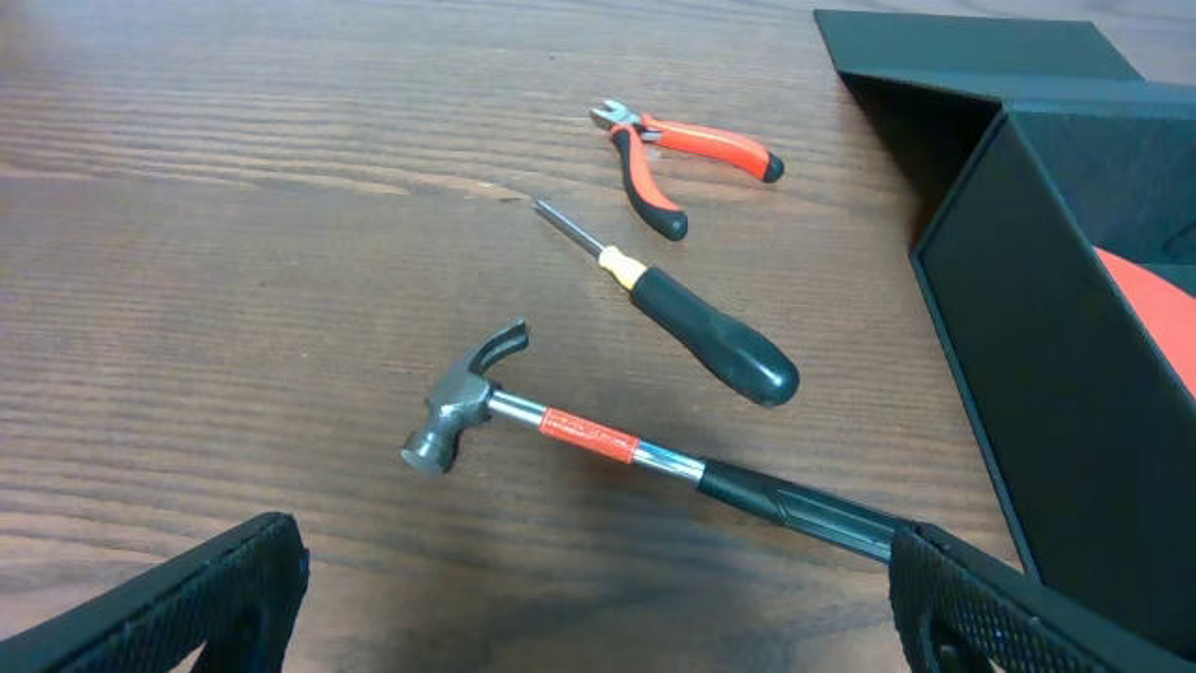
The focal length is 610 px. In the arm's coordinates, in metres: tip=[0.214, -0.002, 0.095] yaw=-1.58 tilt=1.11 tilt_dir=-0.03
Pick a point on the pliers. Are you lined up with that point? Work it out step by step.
Pliers: pixel (638, 129)
Where the gripper would land if lowered straight down: (587, 667)
Gap right in the picture ≈ 0.022 m
Gap up in the picture ≈ 0.253 m
Picture right, in the arm's axes = (cos(yaw), sin(yaw)) = (cos(-1.58), sin(-1.58)) = (-0.009, -1.000)
Picture up, in the arm's axes = (-sin(yaw), cos(yaw)) = (1.000, -0.009)
Move = gap right × picture right + gap up × picture up = 0.022 × (-0.009, -1.000) + 0.253 × (1.000, -0.009) = (0.253, -0.024) m
New position = tip + move = (0.214, -0.002) + (0.253, -0.024) = (0.467, -0.026) m
Length of the move = √(0.253² + (-0.024)²) = 0.254 m
Lined up (within 0.02 m)? 0.254 ≥ 0.02, so no
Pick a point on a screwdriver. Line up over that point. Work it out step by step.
Screwdriver: pixel (729, 346)
Where the gripper would land if lowered straight down: (587, 667)
Gap right in the picture ≈ 0.051 m
Gap up in the picture ≈ 0.107 m
Picture right, in the arm's axes = (cos(yaw), sin(yaw)) = (cos(-1.58), sin(-1.58)) = (-0.009, -1.000)
Picture up, in the arm's axes = (-sin(yaw), cos(yaw)) = (1.000, -0.009)
Move = gap right × picture right + gap up × picture up = 0.051 × (-0.009, -1.000) + 0.107 × (1.000, -0.009) = (0.107, -0.052) m
New position = tip + move = (0.214, -0.002) + (0.107, -0.052) = (0.321, -0.054) m
Length of the move = √(0.107² + (-0.052)²) = 0.119 m
Lined up already (within 0.02 m)? 0.119 ≥ 0.02, so no
